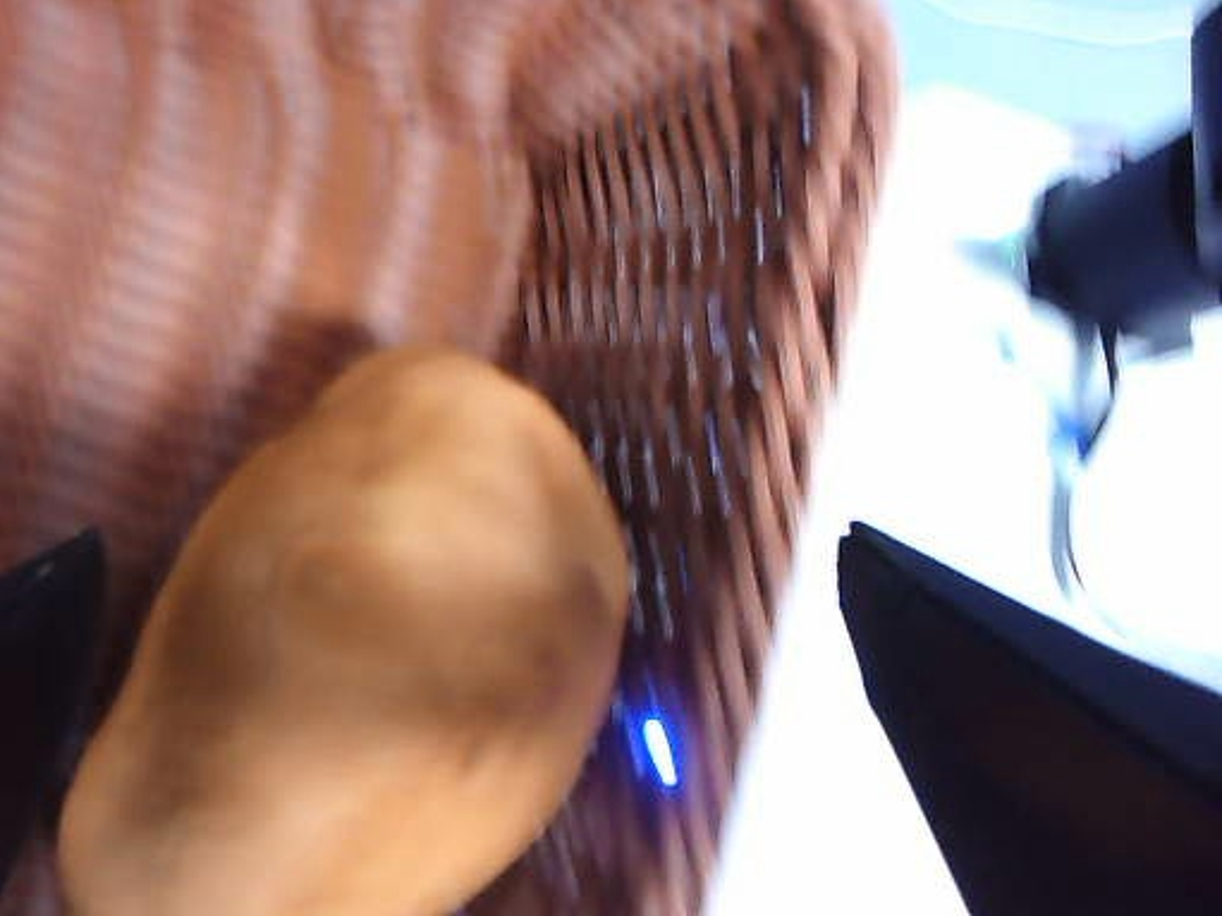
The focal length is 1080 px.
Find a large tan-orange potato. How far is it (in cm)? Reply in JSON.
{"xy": [374, 656], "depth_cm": 14.2}
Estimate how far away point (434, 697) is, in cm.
14.3
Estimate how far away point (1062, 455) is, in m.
0.35
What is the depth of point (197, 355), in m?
0.21
